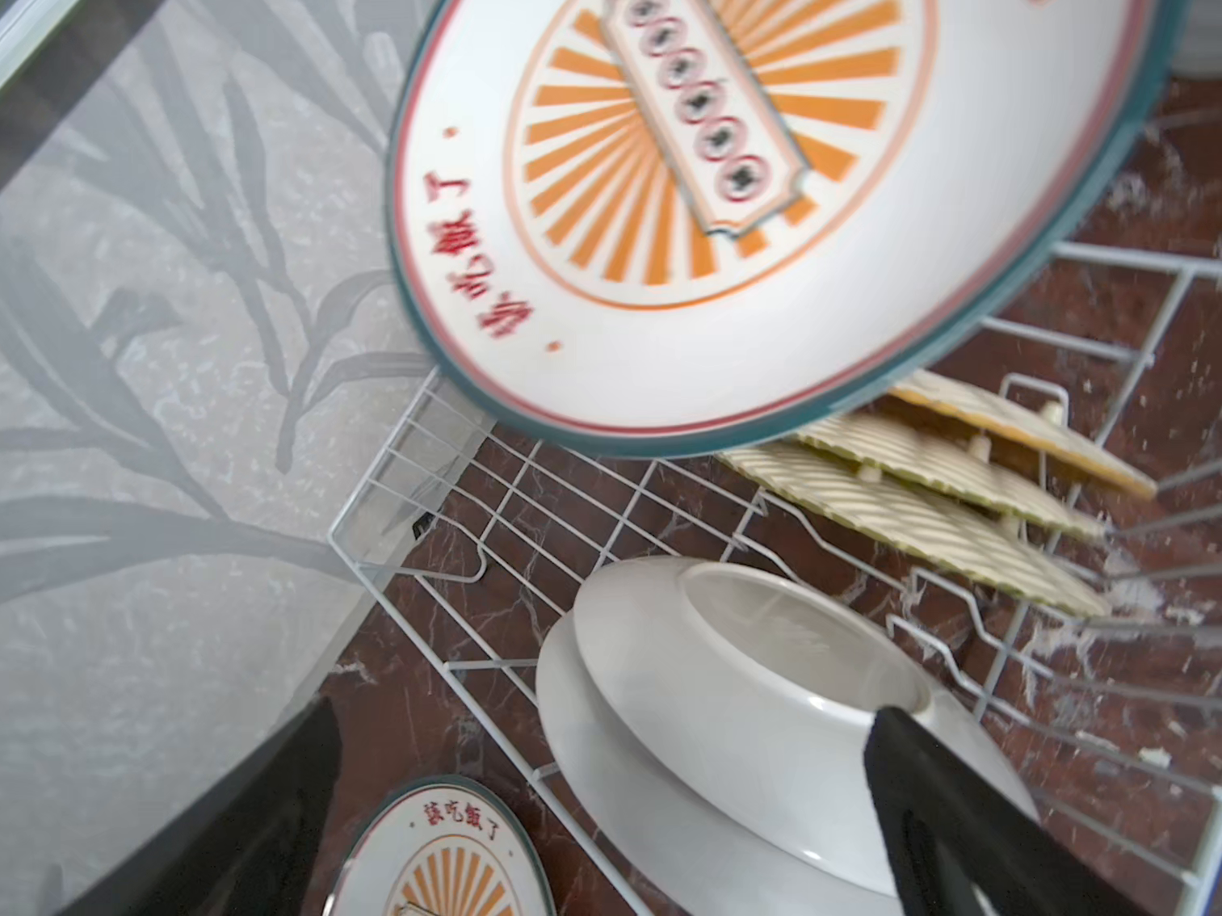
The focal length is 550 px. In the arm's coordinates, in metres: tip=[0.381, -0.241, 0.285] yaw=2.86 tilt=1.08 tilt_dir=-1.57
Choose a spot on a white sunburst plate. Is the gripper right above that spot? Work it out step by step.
White sunburst plate: pixel (741, 163)
Where the gripper would land: (749, 756)
Offset right in the image: about 0.042 m
Offset up in the image: about 0.128 m
Image right, in the arm's axes = (cos(yaw), sin(yaw)) = (cos(2.86), sin(2.86)) = (-0.961, 0.278)
Image up, in the arm's axes = (-sin(yaw), cos(yaw)) = (-0.278, -0.961)
Move = offset right * image right + offset up * image up = 0.042 * (-0.961, 0.278) + 0.128 * (-0.278, -0.961) = (-0.076, -0.111) m
Target = tip + move = (0.381, -0.241) + (-0.076, -0.111) = (0.305, -0.352) m
Length of the move = sqrt((-0.076)^2 + (-0.111)^2) = 0.135 m
Lined up (within 0.02 m)? 0.135 >= 0.02, so no
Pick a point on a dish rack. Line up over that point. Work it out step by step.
Dish rack: pixel (541, 514)
Where the gripper would land: (749, 756)
Offset right in the image: about -0.196 m
Offset up in the image: about 0.178 m
Image right, in the arm's axes = (cos(yaw), sin(yaw)) = (cos(2.86), sin(2.86)) = (-0.961, 0.278)
Image up, in the arm's axes = (-sin(yaw), cos(yaw)) = (-0.278, -0.961)
Move = offset right * image right + offset up * image up = -0.196 * (-0.961, 0.278) + 0.178 * (-0.278, -0.961) = (0.139, -0.226) m
Target = tip + move = (0.381, -0.241) + (0.139, -0.226) = (0.520, -0.467) m
Length of the move = sqrt(0.139^2 + (-0.226)^2) = 0.265 m
Lined up to begin with (within 0.02 m)? 0.265 >= 0.02, so no
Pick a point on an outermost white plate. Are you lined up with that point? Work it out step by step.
Outermost white plate: pixel (444, 857)
Where the gripper would land: (749, 756)
Offset right in the image: about -0.262 m
Offset up in the image: about -0.048 m
Image right, in the arm's axes = (cos(yaw), sin(yaw)) = (cos(2.86), sin(2.86)) = (-0.961, 0.278)
Image up, in the arm's axes = (-sin(yaw), cos(yaw)) = (-0.278, -0.961)
Move = offset right * image right + offset up * image up = -0.262 * (-0.961, 0.278) + (-0.048) * (-0.278, -0.961) = (0.265, -0.027) m
Target = tip + move = (0.381, -0.241) + (0.265, -0.027) = (0.646, -0.268) m
Length of the move = sqrt(0.265^2 + (-0.027)^2) = 0.266 m
Lined up (within 0.02 m)? 0.266 >= 0.02, so no
